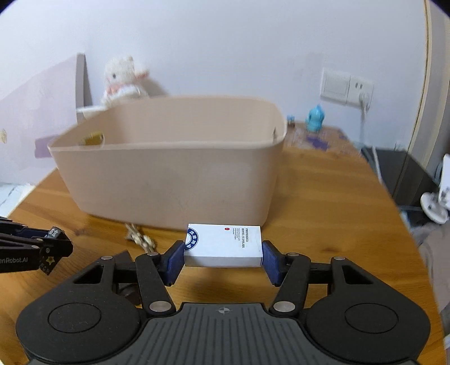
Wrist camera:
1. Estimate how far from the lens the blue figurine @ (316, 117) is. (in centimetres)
Roughly 50.3 centimetres.
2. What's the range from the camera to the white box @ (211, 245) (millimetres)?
Roughly 130 millimetres.
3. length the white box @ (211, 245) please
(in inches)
Roughly 1.9 inches.
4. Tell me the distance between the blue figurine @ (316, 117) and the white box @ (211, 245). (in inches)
Roughly 20.3 inches.
